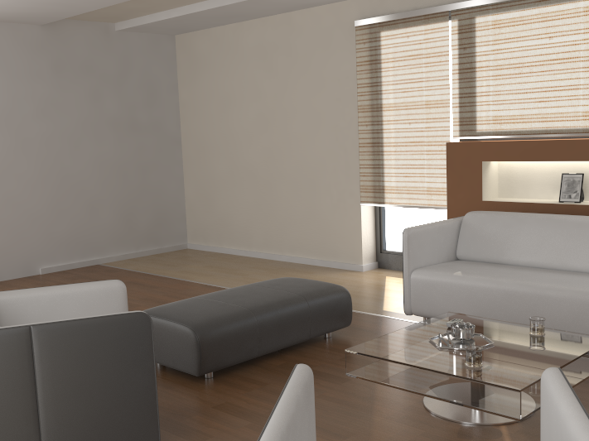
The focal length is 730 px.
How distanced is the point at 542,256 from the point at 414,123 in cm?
190

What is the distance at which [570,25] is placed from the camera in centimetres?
532

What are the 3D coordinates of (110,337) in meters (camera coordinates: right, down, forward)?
(-0.73, 0.46, 2.88)

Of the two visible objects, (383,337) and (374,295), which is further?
(374,295)

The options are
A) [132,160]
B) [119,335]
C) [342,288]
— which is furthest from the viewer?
[132,160]

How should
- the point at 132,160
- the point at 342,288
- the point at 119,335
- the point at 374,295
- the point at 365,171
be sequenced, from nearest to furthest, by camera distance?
1. the point at 119,335
2. the point at 342,288
3. the point at 374,295
4. the point at 365,171
5. the point at 132,160

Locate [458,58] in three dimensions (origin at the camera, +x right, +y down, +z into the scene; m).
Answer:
(1.33, -1.31, 5.98)

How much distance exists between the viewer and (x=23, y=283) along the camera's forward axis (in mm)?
7057

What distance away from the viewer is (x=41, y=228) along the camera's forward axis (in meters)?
7.49

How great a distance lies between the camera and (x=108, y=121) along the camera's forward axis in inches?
314

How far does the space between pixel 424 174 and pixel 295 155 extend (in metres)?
1.57

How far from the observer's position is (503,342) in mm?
3532

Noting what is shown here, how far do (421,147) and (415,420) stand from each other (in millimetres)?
3371

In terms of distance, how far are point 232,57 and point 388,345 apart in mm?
5078

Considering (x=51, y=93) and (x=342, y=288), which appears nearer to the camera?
(x=342, y=288)

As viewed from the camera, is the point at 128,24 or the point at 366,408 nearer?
the point at 366,408

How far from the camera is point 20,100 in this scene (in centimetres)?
726

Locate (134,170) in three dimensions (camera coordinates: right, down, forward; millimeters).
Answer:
(-1799, -559, 8249)

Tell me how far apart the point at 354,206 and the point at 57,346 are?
4.43m

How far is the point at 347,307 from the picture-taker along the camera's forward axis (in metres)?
4.76

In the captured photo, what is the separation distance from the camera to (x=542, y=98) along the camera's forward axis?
5.53 m

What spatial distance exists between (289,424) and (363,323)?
335cm

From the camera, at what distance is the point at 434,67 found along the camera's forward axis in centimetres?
615
